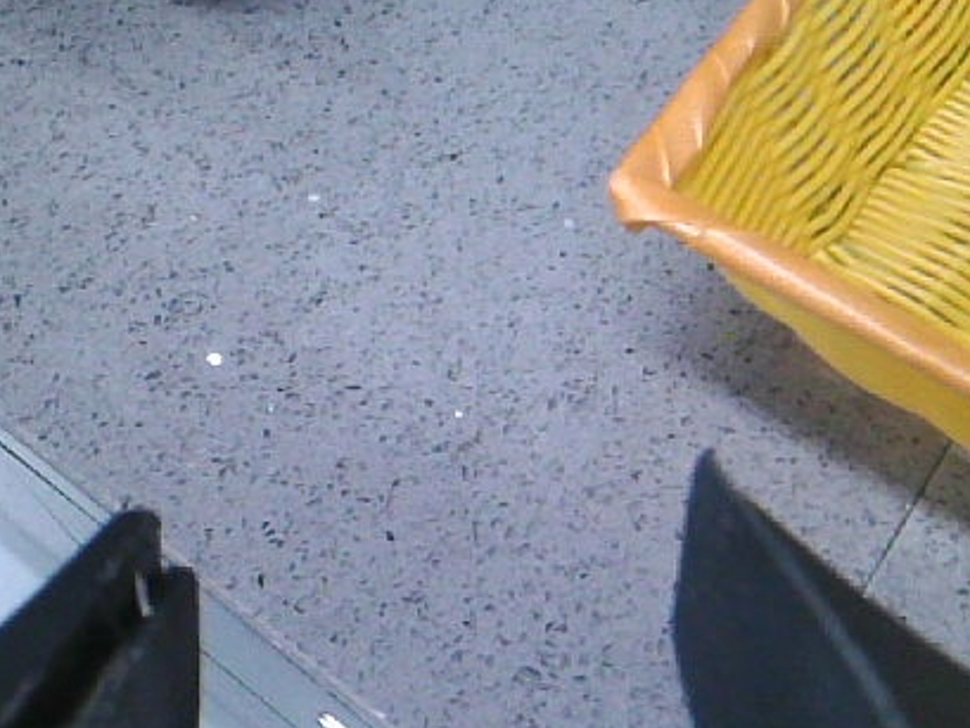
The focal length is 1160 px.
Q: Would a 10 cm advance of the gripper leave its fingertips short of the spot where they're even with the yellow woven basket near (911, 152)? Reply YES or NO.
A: YES
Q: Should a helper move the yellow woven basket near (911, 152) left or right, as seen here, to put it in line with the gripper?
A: left
